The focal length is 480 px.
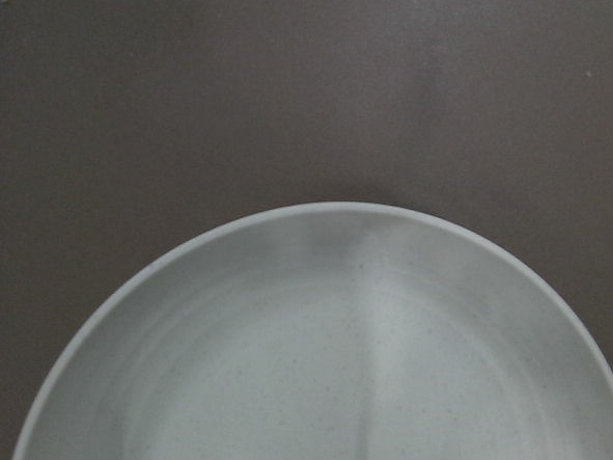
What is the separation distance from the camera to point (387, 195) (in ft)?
0.603

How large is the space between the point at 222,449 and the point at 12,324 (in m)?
0.086

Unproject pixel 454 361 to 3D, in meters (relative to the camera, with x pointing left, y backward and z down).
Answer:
(-0.055, -0.176, 0.049)

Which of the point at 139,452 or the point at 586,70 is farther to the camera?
the point at 586,70

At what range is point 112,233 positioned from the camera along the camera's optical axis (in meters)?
0.176

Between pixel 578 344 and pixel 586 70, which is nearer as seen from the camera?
pixel 578 344

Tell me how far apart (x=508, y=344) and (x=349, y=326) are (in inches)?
2.30

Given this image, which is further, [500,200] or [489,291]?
[500,200]

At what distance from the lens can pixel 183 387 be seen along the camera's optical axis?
0.548 ft

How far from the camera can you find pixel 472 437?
17.5 centimetres

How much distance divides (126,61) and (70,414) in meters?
0.124

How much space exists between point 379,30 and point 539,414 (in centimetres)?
15.8

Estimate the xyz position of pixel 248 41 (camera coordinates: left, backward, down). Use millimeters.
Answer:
(22, -184, -72)

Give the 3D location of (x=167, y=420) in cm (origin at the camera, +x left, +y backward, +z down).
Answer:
(4.8, -16.6, 6.6)

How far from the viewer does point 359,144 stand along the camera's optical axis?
18.4 cm

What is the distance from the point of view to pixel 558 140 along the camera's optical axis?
0.190 metres

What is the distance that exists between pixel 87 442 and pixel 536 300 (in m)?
0.155

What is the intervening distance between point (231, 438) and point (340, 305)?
60 mm

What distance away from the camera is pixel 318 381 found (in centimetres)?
17.2

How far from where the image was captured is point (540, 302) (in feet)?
0.521

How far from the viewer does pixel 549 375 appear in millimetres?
169
